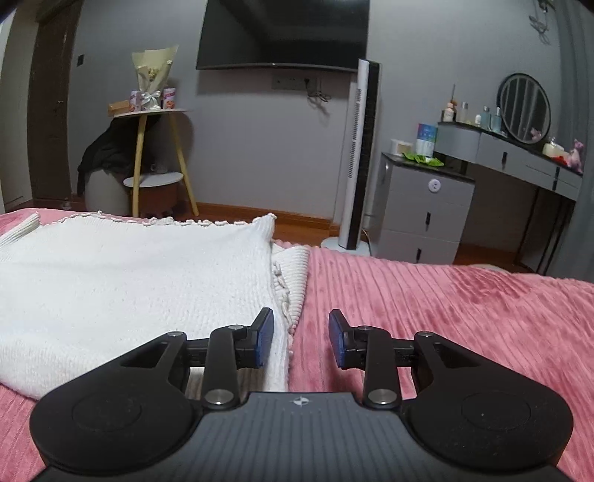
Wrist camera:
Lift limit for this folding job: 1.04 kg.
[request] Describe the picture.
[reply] A black gripper is over a bed with a pink ribbed cover and a folded white knit item, in a grey-walled room with furniture behind.
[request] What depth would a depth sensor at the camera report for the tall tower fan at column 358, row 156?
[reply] 1.25 m.
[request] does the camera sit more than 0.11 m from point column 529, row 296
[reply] Yes.
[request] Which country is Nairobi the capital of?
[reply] Kenya
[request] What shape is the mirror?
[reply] Oval
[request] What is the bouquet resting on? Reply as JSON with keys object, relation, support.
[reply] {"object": "bouquet", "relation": "on", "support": "side table"}
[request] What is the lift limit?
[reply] 1.04 kg
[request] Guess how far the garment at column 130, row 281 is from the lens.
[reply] 0.21 m.
